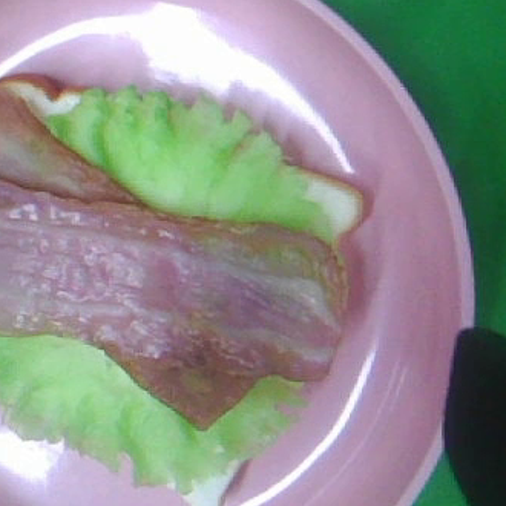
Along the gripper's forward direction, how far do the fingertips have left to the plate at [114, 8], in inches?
5.7 in
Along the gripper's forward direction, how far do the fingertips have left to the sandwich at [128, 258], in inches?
3.9 in
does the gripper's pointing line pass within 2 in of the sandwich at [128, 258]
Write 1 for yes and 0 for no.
1
